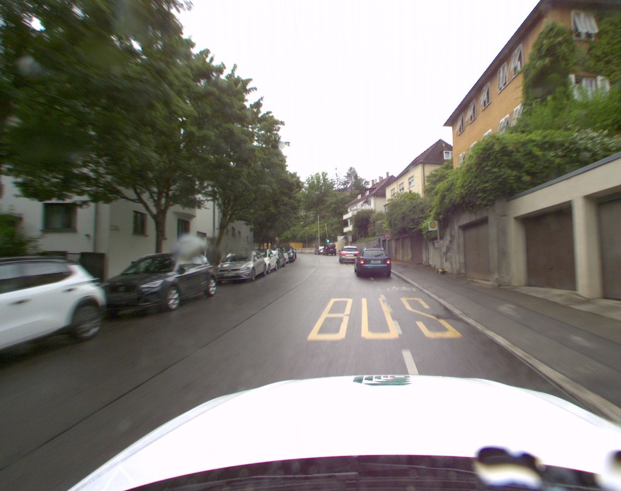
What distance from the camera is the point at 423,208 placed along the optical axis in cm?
2036

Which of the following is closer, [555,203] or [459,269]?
[555,203]

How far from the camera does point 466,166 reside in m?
12.2

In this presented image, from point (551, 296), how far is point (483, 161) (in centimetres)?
519

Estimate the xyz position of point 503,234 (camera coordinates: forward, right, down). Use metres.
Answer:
(10.64, 6.45, -0.35)

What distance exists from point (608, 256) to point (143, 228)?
20861 mm

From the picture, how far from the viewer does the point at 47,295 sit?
6532mm

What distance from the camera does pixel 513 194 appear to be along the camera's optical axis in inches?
414

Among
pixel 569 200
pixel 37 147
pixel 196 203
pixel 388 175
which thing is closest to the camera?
pixel 569 200

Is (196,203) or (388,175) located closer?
(196,203)

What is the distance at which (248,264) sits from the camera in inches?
683

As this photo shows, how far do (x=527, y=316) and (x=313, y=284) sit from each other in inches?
356

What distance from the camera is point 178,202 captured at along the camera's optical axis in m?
16.9

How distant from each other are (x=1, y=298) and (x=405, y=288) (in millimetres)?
9842

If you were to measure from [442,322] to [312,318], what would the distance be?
8.75 ft

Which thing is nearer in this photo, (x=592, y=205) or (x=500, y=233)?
(x=592, y=205)

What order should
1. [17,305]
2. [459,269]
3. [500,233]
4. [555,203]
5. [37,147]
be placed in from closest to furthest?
[17,305], [555,203], [37,147], [500,233], [459,269]

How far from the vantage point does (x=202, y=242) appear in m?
29.4

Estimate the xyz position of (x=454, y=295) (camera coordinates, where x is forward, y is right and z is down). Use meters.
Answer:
(9.55, 4.23, 1.44)

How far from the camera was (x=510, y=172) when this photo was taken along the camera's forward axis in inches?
399

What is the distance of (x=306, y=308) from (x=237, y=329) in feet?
6.94

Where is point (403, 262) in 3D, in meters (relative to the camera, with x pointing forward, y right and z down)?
(26.42, 7.43, 1.35)

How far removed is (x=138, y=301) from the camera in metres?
9.39
